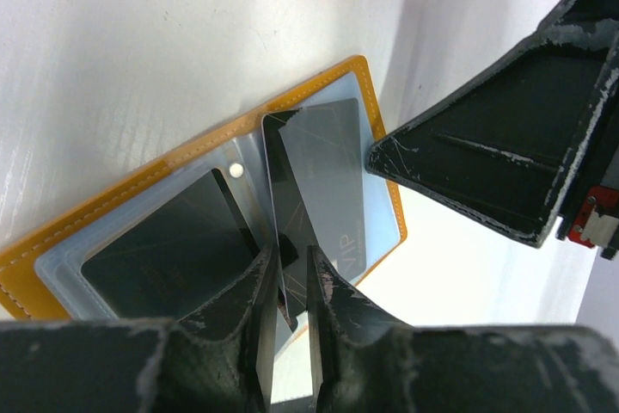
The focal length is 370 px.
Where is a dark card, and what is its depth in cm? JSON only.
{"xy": [182, 254], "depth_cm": 12.9}
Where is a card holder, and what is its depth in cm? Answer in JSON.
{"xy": [71, 240], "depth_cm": 11.0}
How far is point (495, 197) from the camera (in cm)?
13.6
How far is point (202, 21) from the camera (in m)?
0.124
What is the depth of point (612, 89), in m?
0.106
